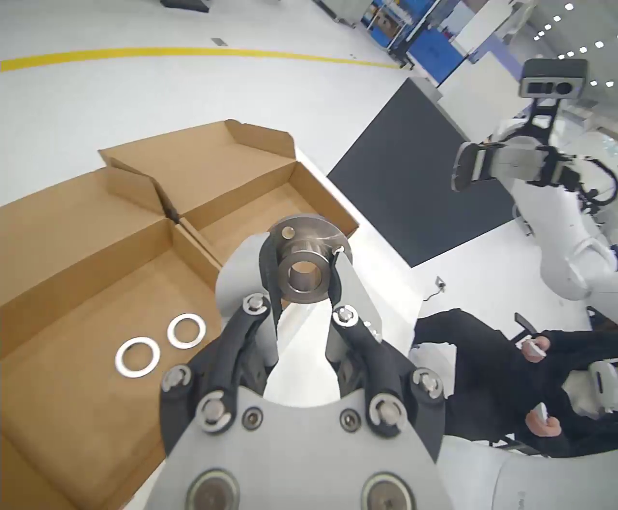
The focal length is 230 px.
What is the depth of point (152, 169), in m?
0.462
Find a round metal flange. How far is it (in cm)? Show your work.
Pixel: (121, 367)
Edge pixels: (137, 337), (137, 377)
Apparent span = 377 - 337 = 40 px
True span ≈ 5.0 cm
Distance from the camera = focal length * true span / apparent span = 230 * 5.0 / 40 = 28.8 cm
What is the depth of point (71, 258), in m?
0.265
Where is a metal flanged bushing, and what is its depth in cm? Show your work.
Pixel: (307, 241)
Edge pixels: (306, 214), (320, 300)
Apparent span = sqrt((320 - 306)^2 + (300 - 214)^2) = 87 px
True span ≈ 5.0 cm
Distance from the camera = focal length * true span / apparent span = 230 * 5.0 / 87 = 13.2 cm
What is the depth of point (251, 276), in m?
0.095
